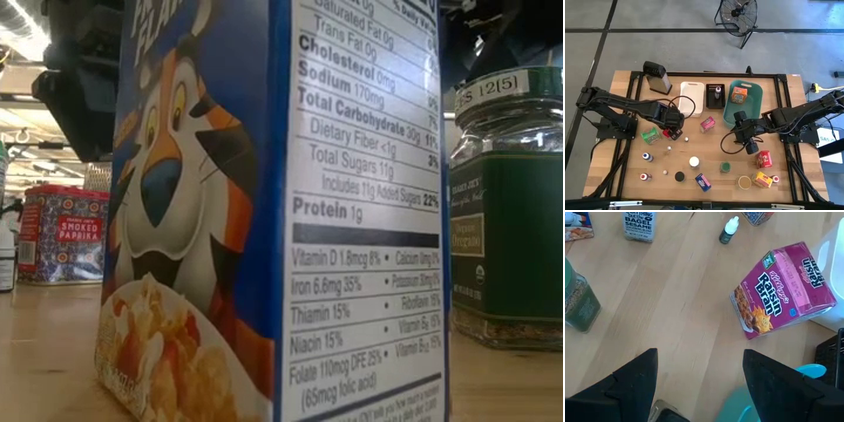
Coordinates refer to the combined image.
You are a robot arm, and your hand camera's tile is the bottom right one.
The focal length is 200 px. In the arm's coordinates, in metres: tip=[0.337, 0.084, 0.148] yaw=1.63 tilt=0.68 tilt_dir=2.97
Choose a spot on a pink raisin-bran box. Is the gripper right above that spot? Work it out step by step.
Pink raisin-bran box: pixel (784, 286)
Where the gripper would land: (669, 374)
Gap right in the picture ≈ 0.095 m
Gap up in the picture ≈ 0.075 m
Picture right, in the arm's axes = (cos(yaw), sin(yaw)) = (cos(1.63), sin(1.63)) = (-0.059, 0.998)
Picture up, in the arm's axes = (-sin(yaw), cos(yaw)) = (-0.998, -0.059)
Move = gap right × picture right + gap up × picture up = 0.095 × (-0.059, 0.998) + 0.075 × (-0.998, -0.059) = (-0.080, 0.090) m
New position = tip + move = (0.337, 0.084) + (-0.080, 0.090) = (0.257, 0.174) m
Length of the move = √((-0.080)² + 0.090²) = 0.120 m
Lined up (within 0.02 m)? 0.120 ≥ 0.02, so no
